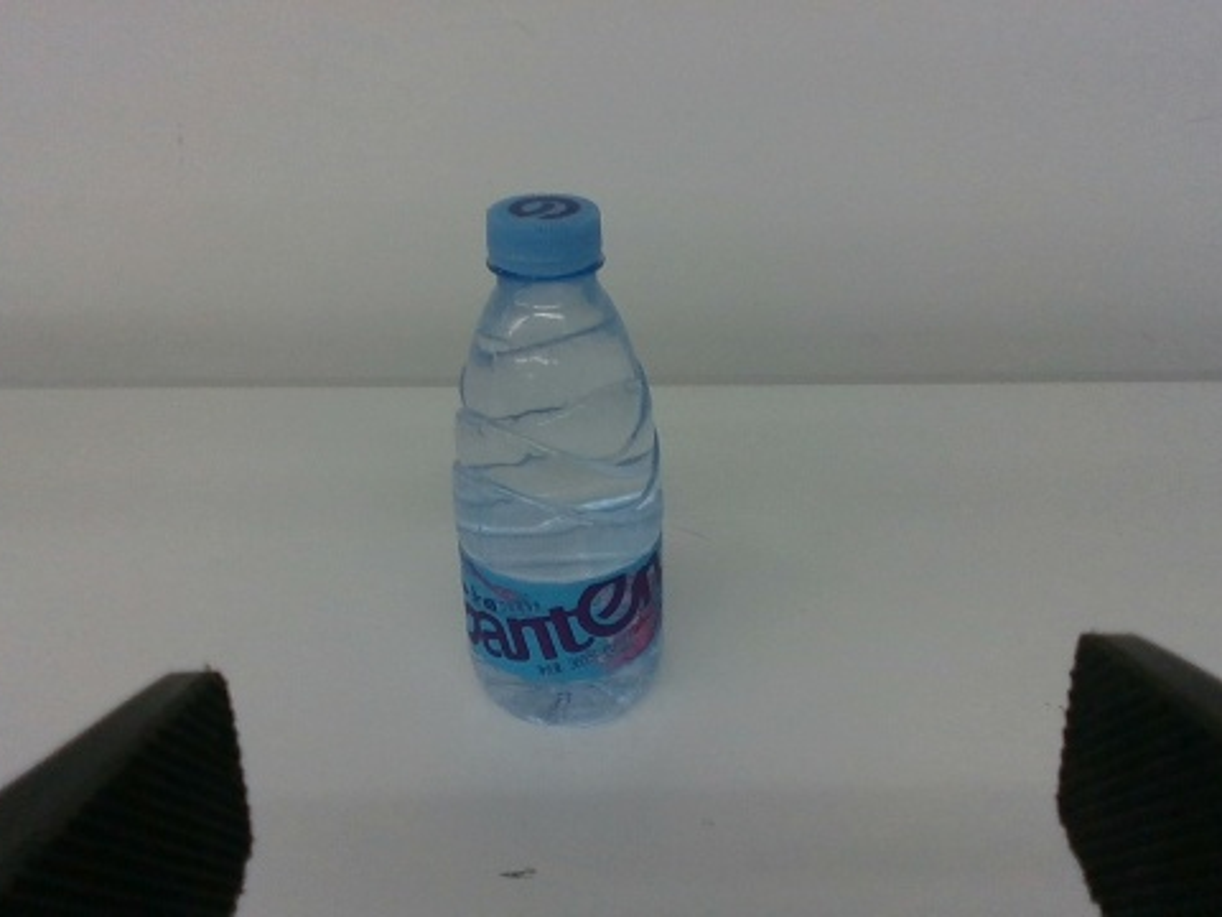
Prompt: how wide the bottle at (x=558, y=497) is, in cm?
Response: About 5.8 cm.

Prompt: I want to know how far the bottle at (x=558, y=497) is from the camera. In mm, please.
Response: About 318 mm.

